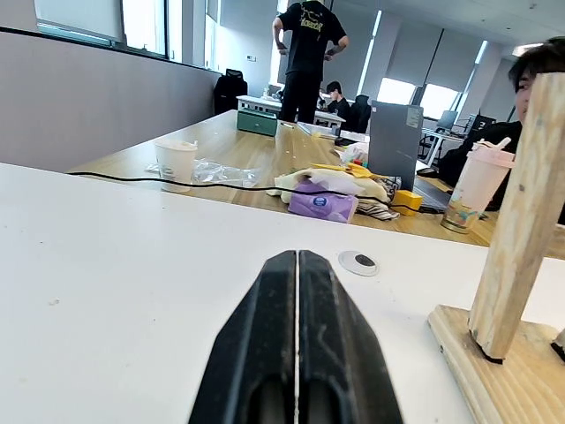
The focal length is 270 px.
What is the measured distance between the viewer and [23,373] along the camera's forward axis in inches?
6.75

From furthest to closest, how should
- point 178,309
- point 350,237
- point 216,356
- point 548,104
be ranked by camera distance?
point 350,237
point 178,309
point 548,104
point 216,356

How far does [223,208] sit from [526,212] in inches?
14.26

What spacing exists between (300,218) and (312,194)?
0.233ft

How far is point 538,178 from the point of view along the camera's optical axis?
0.180m

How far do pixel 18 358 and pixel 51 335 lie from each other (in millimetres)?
23

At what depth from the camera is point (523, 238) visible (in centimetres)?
19.1

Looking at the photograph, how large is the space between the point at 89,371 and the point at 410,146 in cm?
72.6

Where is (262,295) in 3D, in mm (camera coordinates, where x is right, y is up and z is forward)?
(-7, -16, 70)

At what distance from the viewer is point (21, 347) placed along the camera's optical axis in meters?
0.186

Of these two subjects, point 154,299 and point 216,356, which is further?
point 154,299

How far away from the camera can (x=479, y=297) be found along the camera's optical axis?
0.233 m

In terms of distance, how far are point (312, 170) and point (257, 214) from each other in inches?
5.95

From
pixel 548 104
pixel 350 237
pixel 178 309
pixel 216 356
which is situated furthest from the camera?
pixel 350 237

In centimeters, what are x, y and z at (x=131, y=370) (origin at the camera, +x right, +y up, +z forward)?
(-11.2, -9.7, 18.9)

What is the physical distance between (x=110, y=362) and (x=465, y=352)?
0.280m

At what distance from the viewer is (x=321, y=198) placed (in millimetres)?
492

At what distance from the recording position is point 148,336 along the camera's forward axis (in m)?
0.213

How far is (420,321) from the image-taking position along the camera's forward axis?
28.8 centimetres

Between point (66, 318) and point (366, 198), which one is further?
point (366, 198)

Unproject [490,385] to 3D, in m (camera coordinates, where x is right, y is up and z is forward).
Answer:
(0.151, -0.116, 0.201)

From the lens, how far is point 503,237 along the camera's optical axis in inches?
8.23

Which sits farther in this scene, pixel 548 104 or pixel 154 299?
pixel 154 299
